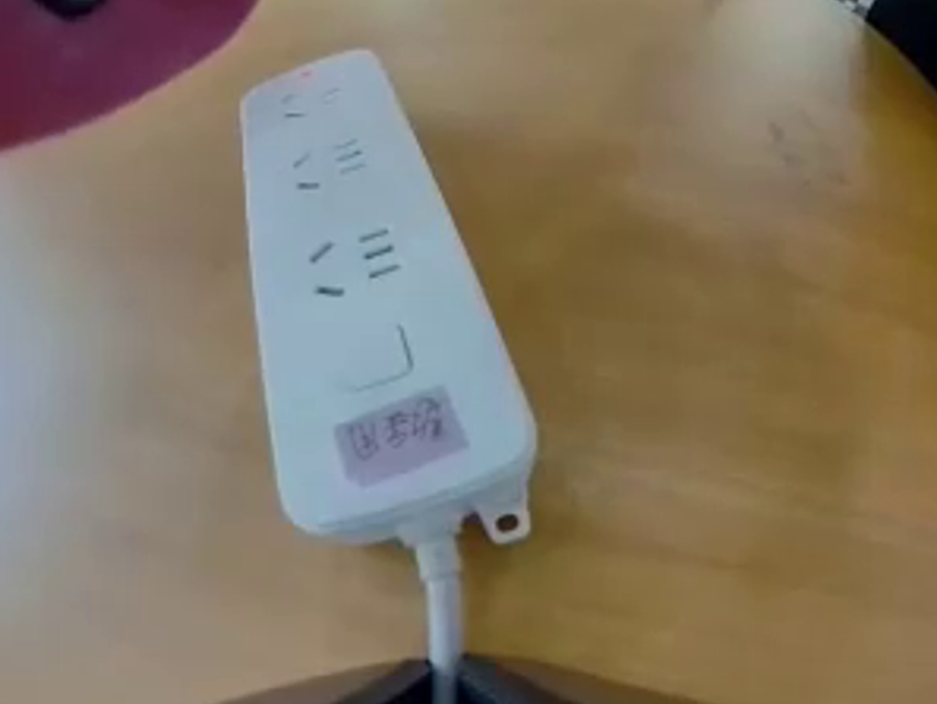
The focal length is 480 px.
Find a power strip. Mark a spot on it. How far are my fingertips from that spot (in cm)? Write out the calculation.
Where the fingertips would meet: at (478, 642), depth ~ 11.0 cm
Power strip: at (358, 314), depth ~ 10.4 cm
Forward = object depth - fingertip depth = 10.4 - 11.0 = -0.6 cm
Right of the fingertips ~ -2.8 cm
Down from the fingertips ~ -7.8 cm
Total distance = sqrt(forward**2 + right**2 + down**2) = sqrt((-0.6)**2 + (-2.8)**2 + (-7.8)**2) = 8.3 cm
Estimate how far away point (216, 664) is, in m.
0.109
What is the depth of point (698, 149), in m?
0.145
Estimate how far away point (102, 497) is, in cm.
13.2
